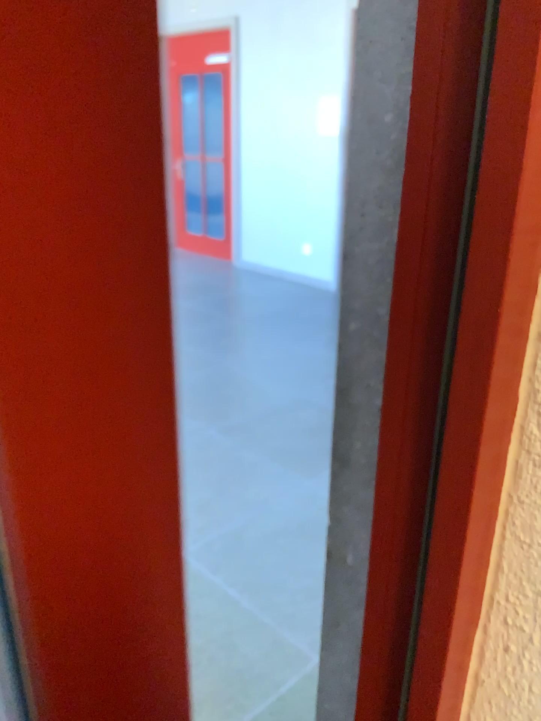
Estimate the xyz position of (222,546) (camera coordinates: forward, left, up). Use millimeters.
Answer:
(2314, 176, -730)

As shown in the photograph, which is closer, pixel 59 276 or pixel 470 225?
pixel 470 225

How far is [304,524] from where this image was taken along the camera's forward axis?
8.09 feet

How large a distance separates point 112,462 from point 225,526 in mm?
2185

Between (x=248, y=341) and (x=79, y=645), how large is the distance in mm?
4260

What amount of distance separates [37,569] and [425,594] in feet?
0.65

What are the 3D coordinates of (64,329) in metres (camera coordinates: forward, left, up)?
(0.30, 0.10, 0.01)

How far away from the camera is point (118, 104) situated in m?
0.29

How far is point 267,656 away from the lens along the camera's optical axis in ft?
6.06

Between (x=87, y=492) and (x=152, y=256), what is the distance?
134 millimetres

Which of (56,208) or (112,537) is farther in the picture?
(112,537)

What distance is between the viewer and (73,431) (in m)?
0.32

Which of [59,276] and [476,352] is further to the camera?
[59,276]

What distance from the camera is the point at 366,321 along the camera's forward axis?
43 centimetres

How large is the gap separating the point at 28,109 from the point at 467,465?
0.78 feet

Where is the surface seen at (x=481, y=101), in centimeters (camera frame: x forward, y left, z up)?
(22, -8, 9)

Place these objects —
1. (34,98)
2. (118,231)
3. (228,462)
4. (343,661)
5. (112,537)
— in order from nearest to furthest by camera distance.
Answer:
(34,98), (118,231), (112,537), (343,661), (228,462)

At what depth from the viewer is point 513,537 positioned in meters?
0.29

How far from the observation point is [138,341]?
0.34 metres

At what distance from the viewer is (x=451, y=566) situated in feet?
0.91

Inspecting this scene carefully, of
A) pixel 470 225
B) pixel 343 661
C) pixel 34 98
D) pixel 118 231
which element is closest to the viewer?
pixel 470 225

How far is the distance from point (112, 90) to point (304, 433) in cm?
296

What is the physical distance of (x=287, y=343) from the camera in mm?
4480
